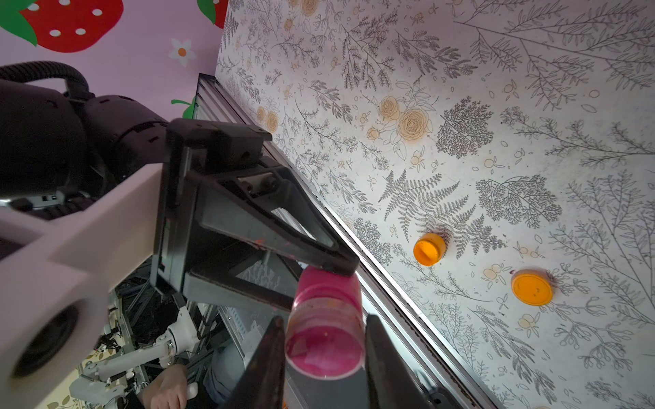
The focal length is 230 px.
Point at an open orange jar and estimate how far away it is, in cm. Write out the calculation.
Location: (428, 248)
Edges: (417, 261), (441, 237)
Size in pixels = sqrt((441 - 417)^2 + (261 - 237)^2) = 34 px
Actual size ≈ 4.1 cm
Distance = focal length * actual size / size in pixels = 230 * 4.1 / 34 = 27.7 cm
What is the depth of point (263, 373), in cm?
6.7
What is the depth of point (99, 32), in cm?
46.3
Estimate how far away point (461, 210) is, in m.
0.283
